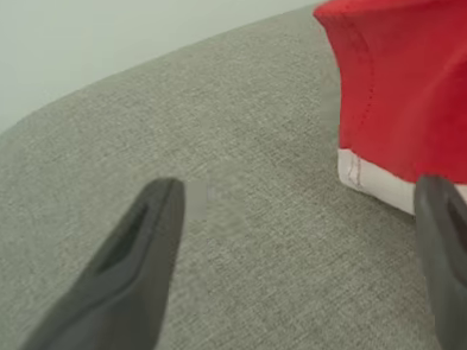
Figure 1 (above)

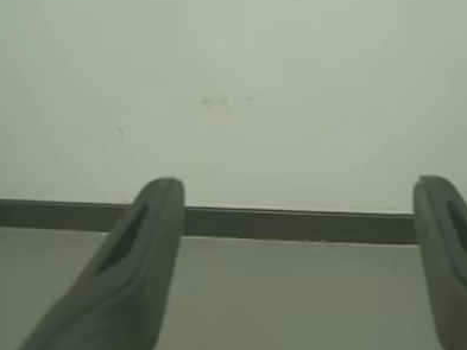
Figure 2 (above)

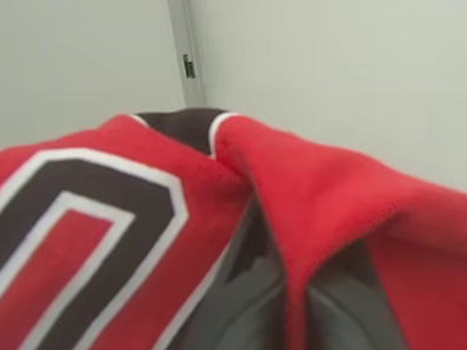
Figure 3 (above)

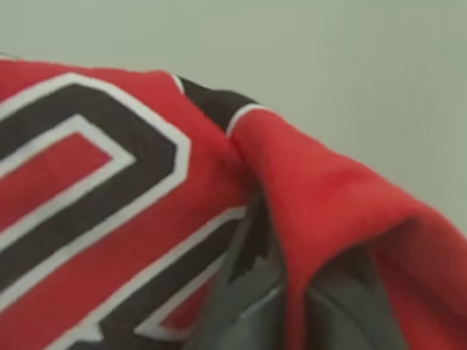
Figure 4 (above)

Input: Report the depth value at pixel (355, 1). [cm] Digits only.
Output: 54.2
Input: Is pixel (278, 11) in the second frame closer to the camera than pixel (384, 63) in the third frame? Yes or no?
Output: yes
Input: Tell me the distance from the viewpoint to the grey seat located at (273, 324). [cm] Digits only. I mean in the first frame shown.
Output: 14.9
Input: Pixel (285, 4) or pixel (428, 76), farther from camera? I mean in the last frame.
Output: pixel (428, 76)
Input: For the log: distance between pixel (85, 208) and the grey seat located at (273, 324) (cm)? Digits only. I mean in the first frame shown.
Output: 10.2
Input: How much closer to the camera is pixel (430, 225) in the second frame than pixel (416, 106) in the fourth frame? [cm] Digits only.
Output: 53.7
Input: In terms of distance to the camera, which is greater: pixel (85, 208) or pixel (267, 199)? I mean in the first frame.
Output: pixel (85, 208)
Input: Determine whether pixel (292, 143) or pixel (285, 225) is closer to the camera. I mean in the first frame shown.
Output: pixel (285, 225)
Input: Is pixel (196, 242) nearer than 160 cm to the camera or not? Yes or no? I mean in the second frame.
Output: yes
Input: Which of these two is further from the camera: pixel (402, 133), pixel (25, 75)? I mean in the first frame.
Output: pixel (25, 75)
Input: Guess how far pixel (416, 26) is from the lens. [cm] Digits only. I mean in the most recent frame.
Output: 60.9
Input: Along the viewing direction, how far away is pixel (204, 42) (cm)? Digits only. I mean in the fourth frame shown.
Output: 47.2
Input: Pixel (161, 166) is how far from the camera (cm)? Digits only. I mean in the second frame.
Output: 73.2
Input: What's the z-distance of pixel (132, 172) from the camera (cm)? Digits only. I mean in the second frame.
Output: 74.9
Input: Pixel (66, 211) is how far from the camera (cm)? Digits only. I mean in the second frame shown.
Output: 82.3
